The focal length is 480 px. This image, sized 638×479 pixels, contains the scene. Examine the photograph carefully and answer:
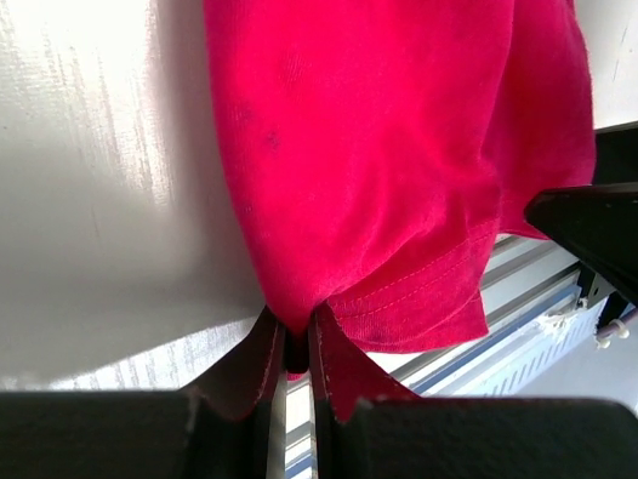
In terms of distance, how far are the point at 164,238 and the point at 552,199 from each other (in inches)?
4.96

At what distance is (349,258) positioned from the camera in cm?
13.9

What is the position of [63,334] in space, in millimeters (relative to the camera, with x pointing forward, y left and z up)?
(112, 63, -23)

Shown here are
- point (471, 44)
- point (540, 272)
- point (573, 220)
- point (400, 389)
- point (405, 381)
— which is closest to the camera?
point (400, 389)

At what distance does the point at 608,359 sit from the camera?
1.541 ft

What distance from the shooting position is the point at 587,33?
0.215 metres

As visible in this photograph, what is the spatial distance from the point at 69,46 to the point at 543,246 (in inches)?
10.19

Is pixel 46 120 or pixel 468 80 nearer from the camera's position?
pixel 46 120

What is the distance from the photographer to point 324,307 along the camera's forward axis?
0.433 feet

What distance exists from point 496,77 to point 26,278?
0.142 meters

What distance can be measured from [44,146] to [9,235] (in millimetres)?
20

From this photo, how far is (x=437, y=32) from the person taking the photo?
0.444ft

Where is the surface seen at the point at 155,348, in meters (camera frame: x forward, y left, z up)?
(0.131, 0.046, -0.031)

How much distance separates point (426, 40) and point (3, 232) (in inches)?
4.56

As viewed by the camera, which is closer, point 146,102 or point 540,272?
point 146,102

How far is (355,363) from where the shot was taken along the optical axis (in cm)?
9.1

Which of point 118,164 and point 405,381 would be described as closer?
point 118,164

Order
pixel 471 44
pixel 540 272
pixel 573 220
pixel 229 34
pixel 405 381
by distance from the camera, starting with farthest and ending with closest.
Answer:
pixel 540 272 → pixel 405 381 → pixel 573 220 → pixel 471 44 → pixel 229 34

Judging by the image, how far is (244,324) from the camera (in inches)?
5.85

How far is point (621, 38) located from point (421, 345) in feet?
0.594

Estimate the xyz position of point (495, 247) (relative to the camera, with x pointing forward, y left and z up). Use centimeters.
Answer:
(23.8, -8.5, -0.4)

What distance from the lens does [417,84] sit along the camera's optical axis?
14.1cm

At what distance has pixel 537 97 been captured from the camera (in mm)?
172
